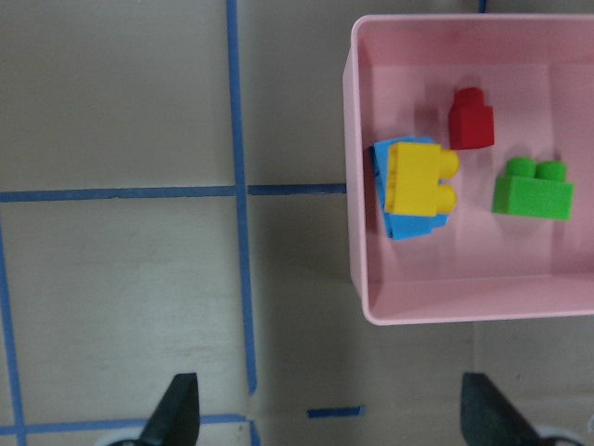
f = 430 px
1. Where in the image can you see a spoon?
no spoon in view
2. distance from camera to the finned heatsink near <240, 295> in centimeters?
no finned heatsink visible
